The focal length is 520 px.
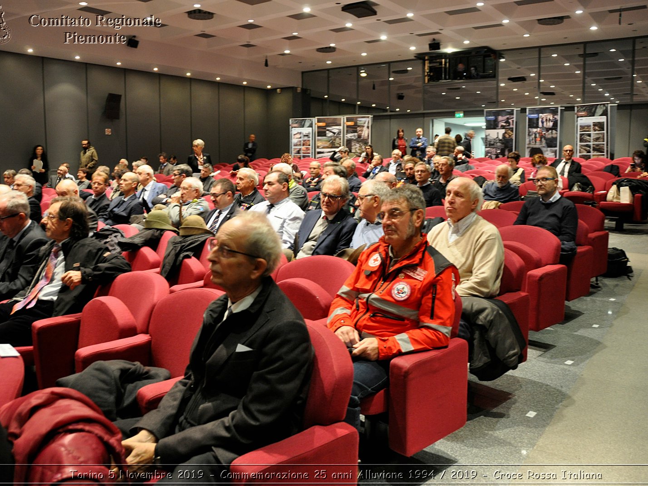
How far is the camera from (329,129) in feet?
56.5

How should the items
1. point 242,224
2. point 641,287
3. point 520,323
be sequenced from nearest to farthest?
point 242,224 < point 520,323 < point 641,287

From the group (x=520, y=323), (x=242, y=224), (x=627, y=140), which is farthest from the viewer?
(x=627, y=140)

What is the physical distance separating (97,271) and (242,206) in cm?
228

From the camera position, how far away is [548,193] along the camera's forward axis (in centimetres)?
479

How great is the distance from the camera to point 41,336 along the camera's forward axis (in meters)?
2.78

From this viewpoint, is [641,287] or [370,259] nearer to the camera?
[370,259]

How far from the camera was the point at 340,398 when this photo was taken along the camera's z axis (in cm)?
167

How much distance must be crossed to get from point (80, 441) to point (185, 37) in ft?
48.9

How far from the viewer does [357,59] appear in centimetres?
1676

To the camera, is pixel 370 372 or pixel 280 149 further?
pixel 280 149

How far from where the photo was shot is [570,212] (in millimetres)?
4674

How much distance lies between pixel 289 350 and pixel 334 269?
136 cm

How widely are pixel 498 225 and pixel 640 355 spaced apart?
5.90ft

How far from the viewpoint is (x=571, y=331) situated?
170 inches

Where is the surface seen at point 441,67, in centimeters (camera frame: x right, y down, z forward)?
(346, -517, 1523)

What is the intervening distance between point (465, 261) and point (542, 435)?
41.2 inches

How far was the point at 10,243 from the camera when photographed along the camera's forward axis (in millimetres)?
3744

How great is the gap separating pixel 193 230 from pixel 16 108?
1240 cm

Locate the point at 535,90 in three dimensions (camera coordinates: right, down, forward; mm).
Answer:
(6070, -4375, 14787)

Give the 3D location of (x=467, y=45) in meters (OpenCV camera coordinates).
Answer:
(4.00, -5.52, 14.45)

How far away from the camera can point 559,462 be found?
8.01 ft

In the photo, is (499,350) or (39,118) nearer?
(499,350)
